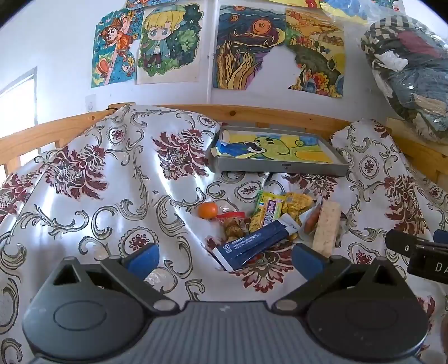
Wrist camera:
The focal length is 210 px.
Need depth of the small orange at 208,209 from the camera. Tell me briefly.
38.9 cm or so.

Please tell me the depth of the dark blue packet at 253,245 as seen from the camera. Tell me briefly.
The depth is 31.6 cm.

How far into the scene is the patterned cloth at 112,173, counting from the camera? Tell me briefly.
39.4 cm.

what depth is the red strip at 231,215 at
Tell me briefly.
It's roughly 40.7 cm from the lens.

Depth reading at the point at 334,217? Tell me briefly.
I'd estimate 33.0 cm.

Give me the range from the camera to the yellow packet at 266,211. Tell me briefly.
The yellow packet at 266,211 sits about 39.6 cm away.

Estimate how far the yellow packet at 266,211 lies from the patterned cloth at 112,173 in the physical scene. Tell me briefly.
About 32.9 cm apart.

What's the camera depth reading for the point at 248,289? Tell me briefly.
Looks like 24.6 cm.

